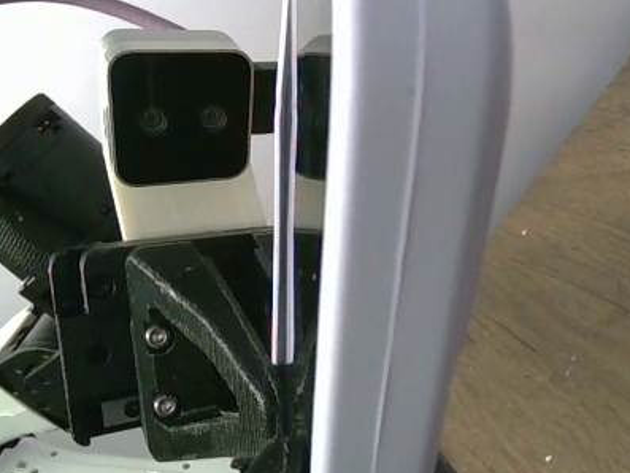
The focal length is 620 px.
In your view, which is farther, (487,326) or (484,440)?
(487,326)

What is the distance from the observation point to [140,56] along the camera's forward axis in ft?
0.569

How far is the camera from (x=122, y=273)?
19.0 cm

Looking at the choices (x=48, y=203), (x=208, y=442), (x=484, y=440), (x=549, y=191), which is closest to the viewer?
(x=208, y=442)

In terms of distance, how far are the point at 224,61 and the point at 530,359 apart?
401 millimetres

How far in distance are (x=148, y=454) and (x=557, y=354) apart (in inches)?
12.54

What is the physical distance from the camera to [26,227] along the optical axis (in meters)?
0.253

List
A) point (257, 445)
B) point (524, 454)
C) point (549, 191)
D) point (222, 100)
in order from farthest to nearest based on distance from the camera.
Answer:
1. point (549, 191)
2. point (524, 454)
3. point (222, 100)
4. point (257, 445)

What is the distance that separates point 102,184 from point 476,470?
363mm

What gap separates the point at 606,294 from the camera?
465 mm

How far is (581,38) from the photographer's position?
708mm

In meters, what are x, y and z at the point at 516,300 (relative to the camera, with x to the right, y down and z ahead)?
(0.185, 0.059, 0.558)

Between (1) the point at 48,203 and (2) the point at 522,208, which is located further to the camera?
(2) the point at 522,208

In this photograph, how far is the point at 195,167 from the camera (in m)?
0.196

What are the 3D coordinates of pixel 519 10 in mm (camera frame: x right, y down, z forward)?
(231, -255, 692)

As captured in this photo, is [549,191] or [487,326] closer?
[487,326]

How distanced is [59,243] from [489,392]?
0.382 metres

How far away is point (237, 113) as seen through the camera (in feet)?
0.634

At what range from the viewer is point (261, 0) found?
2.132 ft

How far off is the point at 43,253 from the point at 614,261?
41.3 cm

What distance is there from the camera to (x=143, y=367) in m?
0.183

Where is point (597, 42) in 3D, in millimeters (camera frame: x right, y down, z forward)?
(330, -227, 711)

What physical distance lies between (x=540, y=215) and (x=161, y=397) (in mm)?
512
